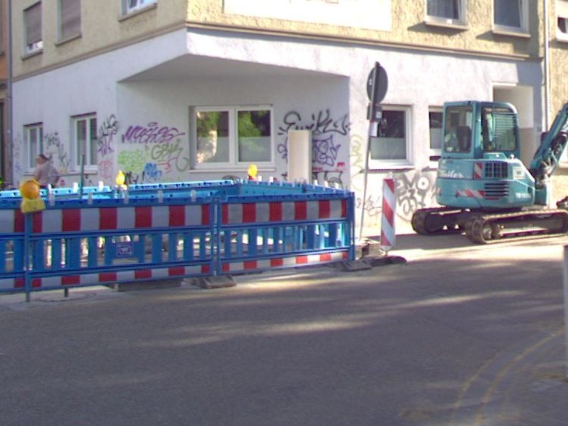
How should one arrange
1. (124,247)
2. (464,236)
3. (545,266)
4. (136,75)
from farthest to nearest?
(136,75), (464,236), (545,266), (124,247)

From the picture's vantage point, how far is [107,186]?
17546 millimetres

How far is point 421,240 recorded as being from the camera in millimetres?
14433

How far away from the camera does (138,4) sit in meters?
16.7

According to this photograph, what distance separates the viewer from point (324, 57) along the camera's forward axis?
1522 cm

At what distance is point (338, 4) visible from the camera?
15379 millimetres

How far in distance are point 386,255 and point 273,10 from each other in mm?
5141

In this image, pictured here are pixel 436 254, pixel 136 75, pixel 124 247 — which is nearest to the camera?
pixel 124 247

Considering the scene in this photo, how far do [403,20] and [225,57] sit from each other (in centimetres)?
428

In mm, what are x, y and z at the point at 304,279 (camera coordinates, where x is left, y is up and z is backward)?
(-311, -876, -10387)

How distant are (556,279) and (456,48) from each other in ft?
24.3

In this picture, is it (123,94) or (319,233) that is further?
(123,94)

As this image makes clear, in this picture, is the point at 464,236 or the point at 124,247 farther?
the point at 464,236

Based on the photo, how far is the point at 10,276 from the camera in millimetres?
11818

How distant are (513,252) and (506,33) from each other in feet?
22.4

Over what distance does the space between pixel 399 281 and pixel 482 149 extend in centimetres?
381

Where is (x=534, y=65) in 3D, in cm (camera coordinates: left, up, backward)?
(-627, 358, -1801)

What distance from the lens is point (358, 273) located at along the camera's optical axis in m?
10.9

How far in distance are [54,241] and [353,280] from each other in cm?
408

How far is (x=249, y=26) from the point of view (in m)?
14.5

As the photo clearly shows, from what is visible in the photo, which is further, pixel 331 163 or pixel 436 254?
pixel 331 163

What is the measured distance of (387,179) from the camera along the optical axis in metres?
16.1

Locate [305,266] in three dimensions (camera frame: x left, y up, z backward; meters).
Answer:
(-0.39, -0.85, -12.58)
